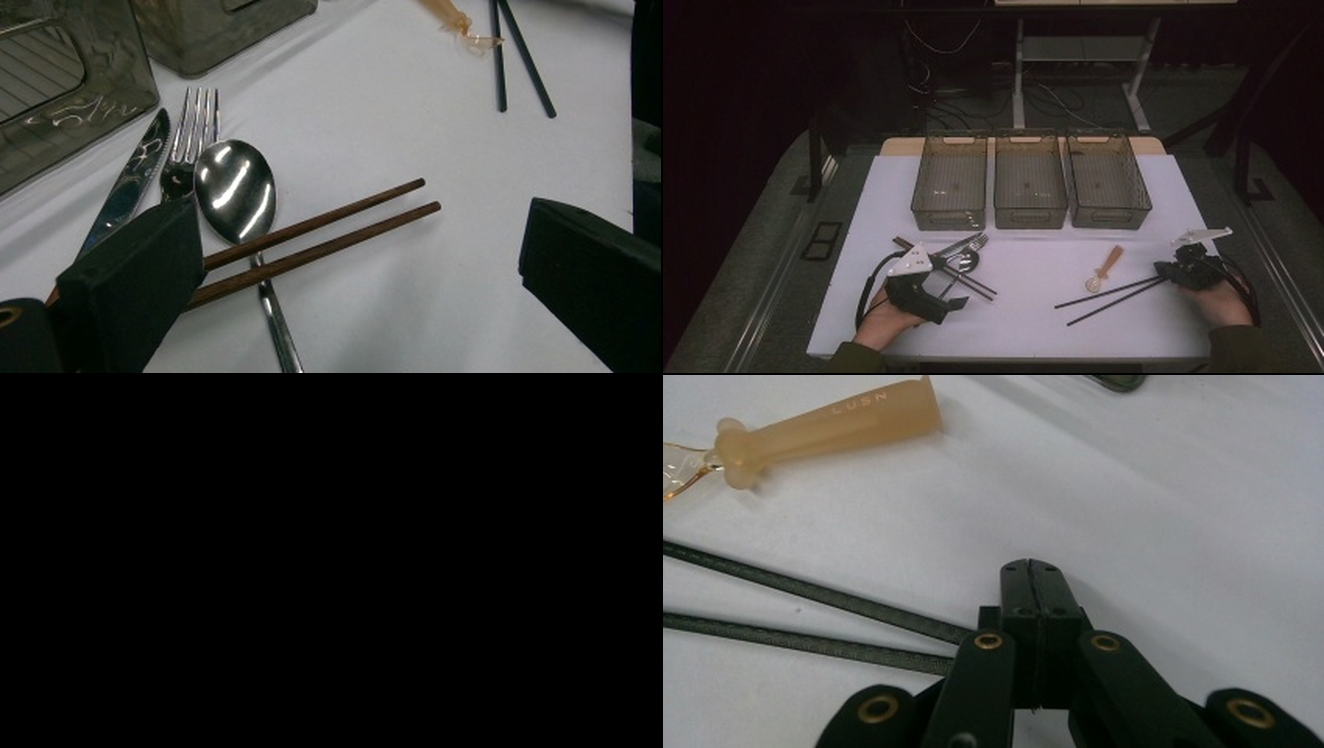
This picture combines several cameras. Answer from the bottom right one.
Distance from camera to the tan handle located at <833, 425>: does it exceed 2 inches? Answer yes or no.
Yes.
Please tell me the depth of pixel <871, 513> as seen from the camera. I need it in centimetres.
12.0 centimetres.
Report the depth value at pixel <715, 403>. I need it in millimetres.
134 millimetres.
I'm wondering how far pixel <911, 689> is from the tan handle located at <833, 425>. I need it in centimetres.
9.3 centimetres.
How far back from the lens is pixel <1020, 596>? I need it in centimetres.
8.0 centimetres.
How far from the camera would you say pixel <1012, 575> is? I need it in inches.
3.5 inches.
